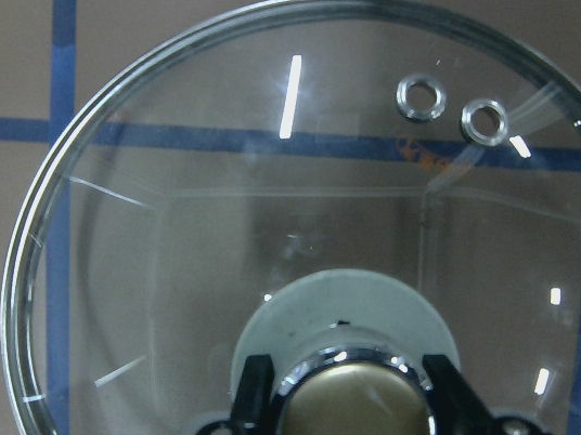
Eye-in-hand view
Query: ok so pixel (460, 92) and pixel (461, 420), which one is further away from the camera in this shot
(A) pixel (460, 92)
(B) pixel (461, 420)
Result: A
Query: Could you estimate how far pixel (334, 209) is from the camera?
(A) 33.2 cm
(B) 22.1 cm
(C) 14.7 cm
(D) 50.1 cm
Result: B
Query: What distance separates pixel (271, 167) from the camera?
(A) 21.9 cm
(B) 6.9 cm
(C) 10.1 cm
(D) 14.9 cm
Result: A
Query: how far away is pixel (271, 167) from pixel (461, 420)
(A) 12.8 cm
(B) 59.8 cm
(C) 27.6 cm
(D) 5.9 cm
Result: A
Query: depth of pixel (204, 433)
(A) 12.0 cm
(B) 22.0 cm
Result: A
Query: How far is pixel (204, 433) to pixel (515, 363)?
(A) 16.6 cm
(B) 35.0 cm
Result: A
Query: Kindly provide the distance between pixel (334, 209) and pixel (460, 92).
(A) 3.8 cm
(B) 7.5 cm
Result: B
